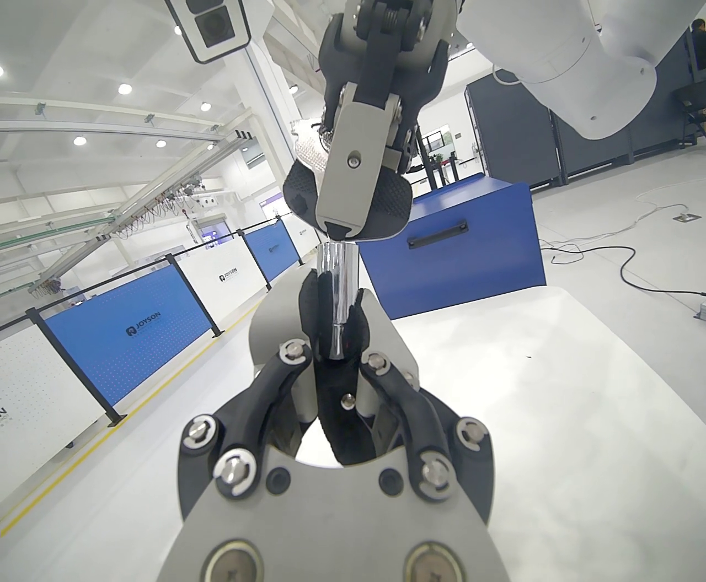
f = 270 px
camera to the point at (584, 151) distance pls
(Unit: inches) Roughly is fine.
It's about 123 in away.
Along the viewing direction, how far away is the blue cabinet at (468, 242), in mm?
About 615 mm.
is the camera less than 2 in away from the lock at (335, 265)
No.
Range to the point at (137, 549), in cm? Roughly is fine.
Its depth is about 102 cm.
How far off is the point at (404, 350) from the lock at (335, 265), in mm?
My estimate is 46 mm.
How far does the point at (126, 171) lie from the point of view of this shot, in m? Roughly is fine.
Approximately 5.10 m.
